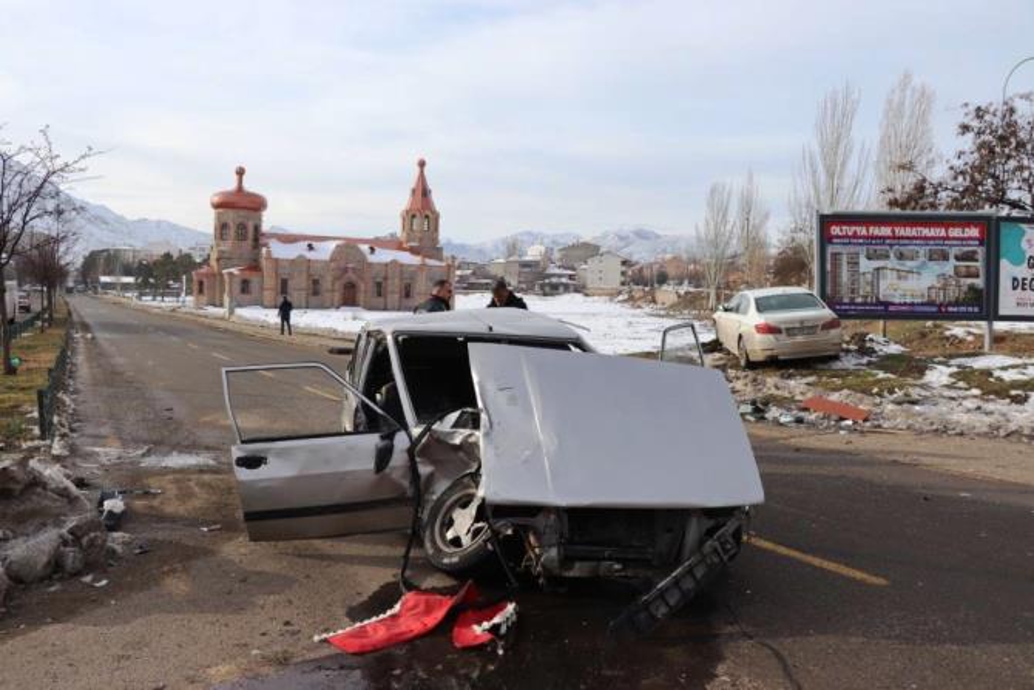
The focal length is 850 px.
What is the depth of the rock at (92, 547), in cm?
568.0
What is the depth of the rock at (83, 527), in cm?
578.1
